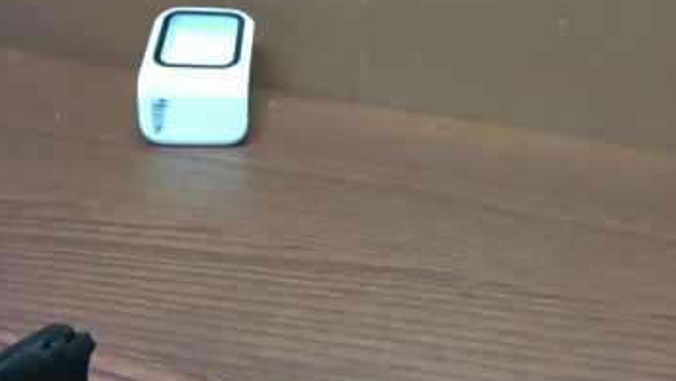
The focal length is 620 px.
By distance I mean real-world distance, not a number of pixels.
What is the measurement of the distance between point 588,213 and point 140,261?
32.7 centimetres

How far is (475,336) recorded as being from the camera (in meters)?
0.36

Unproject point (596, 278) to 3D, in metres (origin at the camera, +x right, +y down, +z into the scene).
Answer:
(0.174, 0.060, 0.406)

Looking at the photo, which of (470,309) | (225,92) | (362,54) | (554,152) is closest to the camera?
(470,309)

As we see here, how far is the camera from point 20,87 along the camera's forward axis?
649 mm

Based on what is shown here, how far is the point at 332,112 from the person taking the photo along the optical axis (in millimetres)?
626

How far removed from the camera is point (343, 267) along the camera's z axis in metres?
0.41

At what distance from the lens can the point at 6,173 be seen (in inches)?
19.87

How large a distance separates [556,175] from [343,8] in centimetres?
26.2

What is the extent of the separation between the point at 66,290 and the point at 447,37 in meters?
0.39

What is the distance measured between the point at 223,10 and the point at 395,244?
299 millimetres

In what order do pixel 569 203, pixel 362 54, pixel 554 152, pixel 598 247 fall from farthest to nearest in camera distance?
pixel 362 54
pixel 554 152
pixel 569 203
pixel 598 247

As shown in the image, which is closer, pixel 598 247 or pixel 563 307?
pixel 563 307

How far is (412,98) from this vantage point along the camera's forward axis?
63.1cm

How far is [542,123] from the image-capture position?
601 millimetres

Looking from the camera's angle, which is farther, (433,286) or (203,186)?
(203,186)

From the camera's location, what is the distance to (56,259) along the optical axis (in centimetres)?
41.6

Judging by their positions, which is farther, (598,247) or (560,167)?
(560,167)

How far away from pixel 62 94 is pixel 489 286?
1.527ft

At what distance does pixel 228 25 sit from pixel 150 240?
0.766ft

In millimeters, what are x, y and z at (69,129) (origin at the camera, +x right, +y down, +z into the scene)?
(-232, -55, 573)

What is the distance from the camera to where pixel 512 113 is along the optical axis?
606mm

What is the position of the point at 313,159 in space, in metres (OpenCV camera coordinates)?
(-0.019, -0.027, 0.537)
